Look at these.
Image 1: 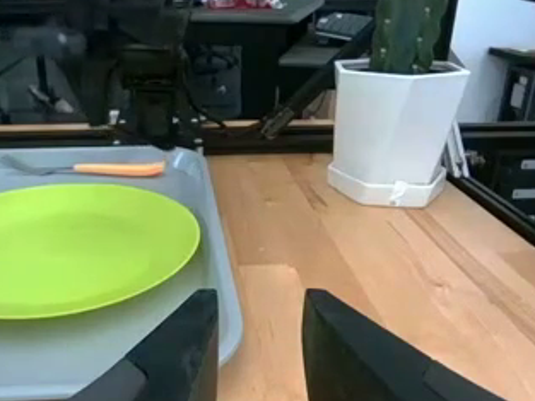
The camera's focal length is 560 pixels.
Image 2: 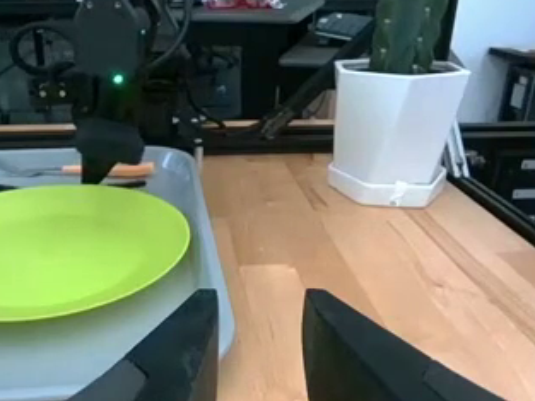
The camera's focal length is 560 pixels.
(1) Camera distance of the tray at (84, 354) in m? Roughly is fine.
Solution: 0.35 m
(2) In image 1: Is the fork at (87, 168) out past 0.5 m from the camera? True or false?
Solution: true
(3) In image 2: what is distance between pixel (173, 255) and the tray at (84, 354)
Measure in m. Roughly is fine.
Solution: 0.12 m
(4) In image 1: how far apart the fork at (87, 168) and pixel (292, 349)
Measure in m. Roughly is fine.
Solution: 0.39 m
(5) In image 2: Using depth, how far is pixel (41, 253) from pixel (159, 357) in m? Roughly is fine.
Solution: 0.43 m
